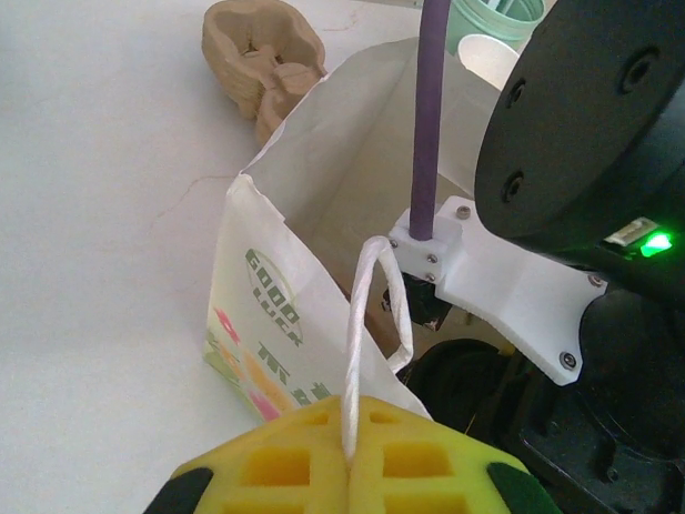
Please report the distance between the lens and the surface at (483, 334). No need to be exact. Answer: Looks like 10 inches.
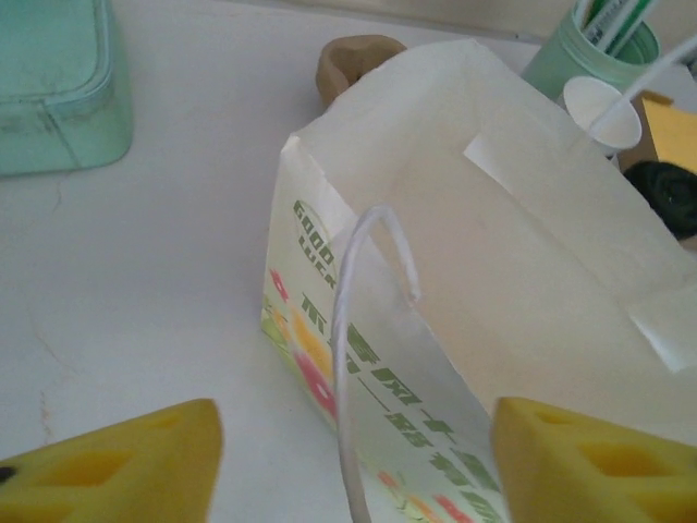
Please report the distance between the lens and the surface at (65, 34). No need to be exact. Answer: Looks like 14 inches.
